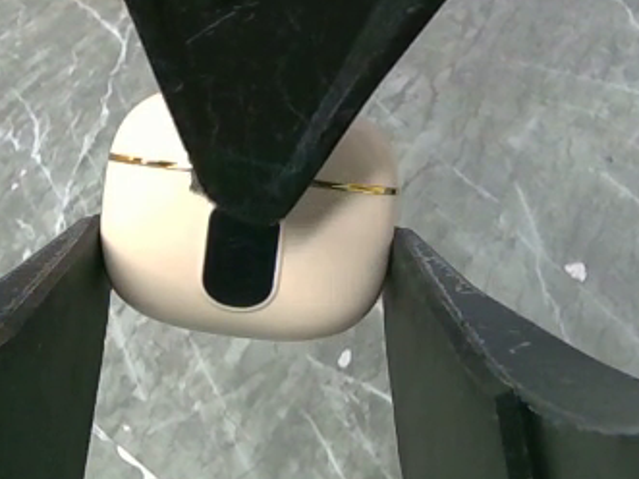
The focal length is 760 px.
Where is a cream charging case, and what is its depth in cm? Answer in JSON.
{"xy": [197, 269], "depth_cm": 12.9}
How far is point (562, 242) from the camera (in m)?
0.335
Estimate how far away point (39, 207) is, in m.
0.420
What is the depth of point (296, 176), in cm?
10.6
